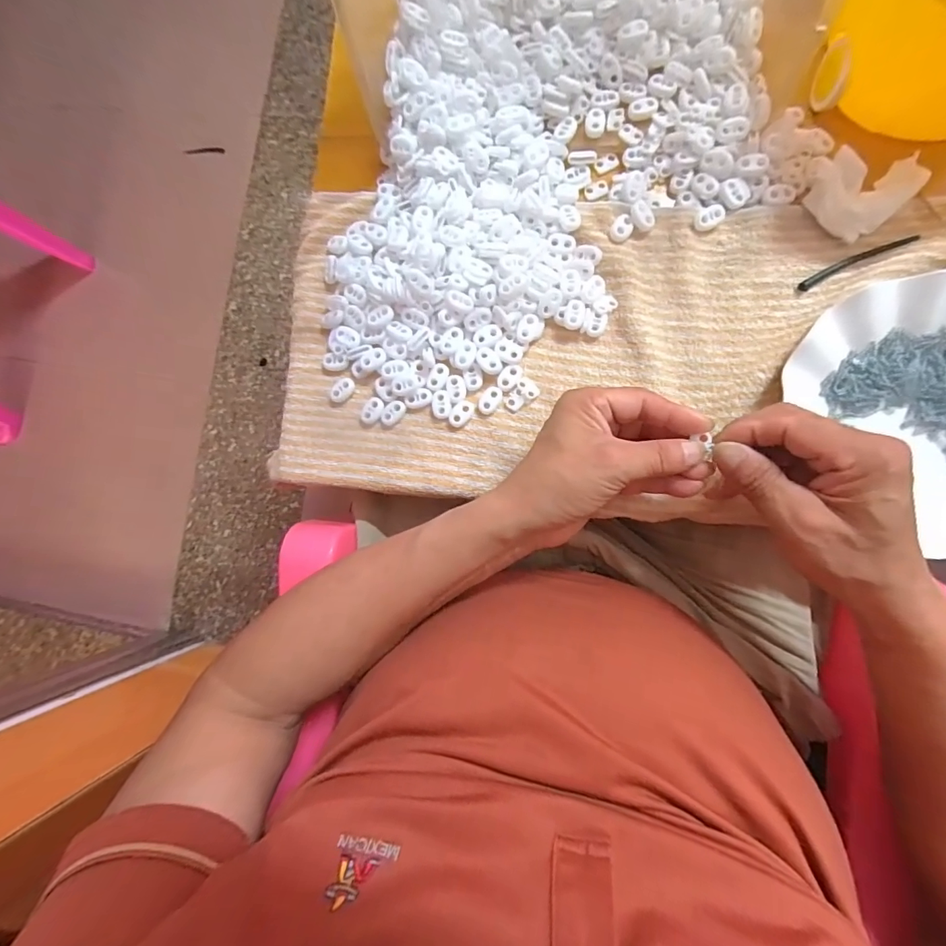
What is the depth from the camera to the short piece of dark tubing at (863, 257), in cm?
32.5
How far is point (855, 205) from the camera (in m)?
0.307
